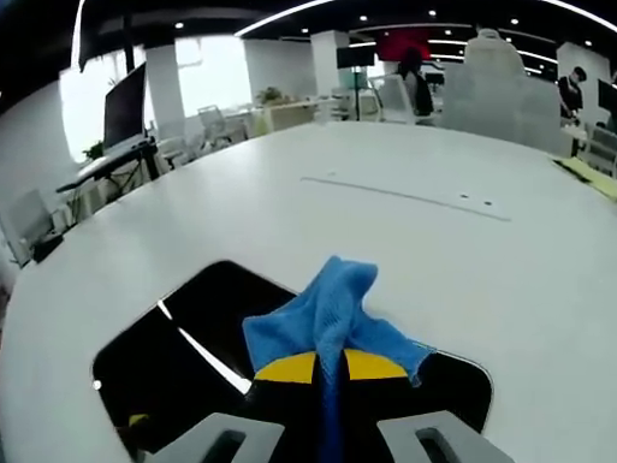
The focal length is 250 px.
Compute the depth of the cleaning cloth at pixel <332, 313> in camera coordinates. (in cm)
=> 12.3 cm.
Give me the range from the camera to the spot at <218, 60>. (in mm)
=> Roughly 4052 mm from the viewpoint.
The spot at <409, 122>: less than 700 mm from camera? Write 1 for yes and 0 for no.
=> 0
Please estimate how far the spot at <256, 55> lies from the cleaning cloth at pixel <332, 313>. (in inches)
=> Estimated: 241.0 in.
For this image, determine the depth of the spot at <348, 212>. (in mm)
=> Looks like 278 mm.
